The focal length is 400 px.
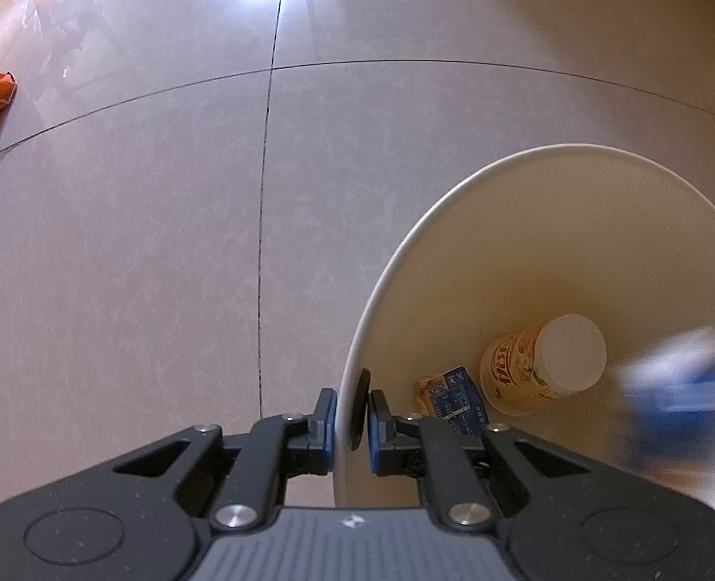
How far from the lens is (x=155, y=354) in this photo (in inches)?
14.99

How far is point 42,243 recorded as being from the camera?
415 millimetres

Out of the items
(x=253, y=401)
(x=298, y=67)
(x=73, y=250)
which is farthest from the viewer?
(x=298, y=67)

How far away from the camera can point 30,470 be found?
0.350 m

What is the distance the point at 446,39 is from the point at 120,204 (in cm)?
47.5

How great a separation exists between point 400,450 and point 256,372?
295 millimetres

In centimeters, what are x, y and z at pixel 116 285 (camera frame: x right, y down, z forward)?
(-27.0, -0.8, 39.9)

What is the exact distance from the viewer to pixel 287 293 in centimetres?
39.2

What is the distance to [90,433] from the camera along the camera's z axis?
36.2 cm

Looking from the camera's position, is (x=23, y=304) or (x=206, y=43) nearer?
(x=23, y=304)

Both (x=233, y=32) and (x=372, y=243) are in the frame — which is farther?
(x=233, y=32)

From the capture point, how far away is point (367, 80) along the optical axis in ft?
1.480

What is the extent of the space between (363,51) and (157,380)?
463 millimetres

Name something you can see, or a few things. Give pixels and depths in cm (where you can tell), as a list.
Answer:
- tiled floor (144, 212): 41.7 cm
- white bin (463, 202)

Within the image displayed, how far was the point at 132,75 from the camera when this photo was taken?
469mm

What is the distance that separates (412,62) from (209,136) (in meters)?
0.270

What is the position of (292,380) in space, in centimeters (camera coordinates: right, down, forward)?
(-6.1, 8.5, 37.4)

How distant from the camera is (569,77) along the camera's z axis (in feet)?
1.502
